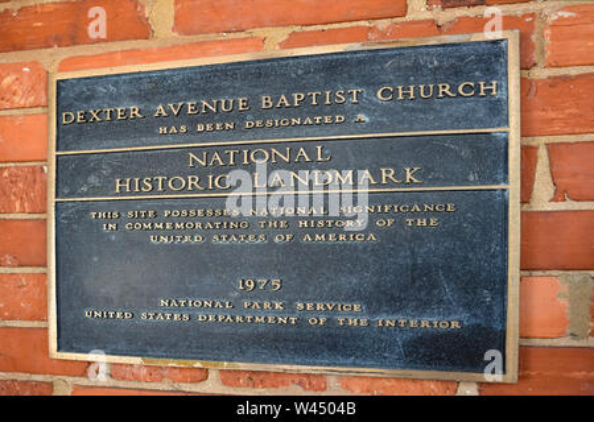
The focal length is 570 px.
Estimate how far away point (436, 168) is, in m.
0.537
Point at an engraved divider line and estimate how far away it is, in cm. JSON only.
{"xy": [284, 140], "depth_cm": 56.4}
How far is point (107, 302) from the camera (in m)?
0.596
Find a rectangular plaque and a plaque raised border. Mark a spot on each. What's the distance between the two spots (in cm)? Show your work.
Rectangular plaque: at (293, 210), depth: about 55.7 cm
Plaque raised border: at (321, 50), depth: about 55.8 cm
Offset in the image plane: about 15.8 cm
Depth offset = 55.8 - 55.7 = 0.1 cm
Straight-line distance = sqrt(offset in the image plane^2 + depth offset^2) = sqrt(15.8^2 + 0.1^2) = 15.8 cm
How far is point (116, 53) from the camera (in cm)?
61.2
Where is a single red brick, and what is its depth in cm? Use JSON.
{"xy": [163, 54], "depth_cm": 60.1}
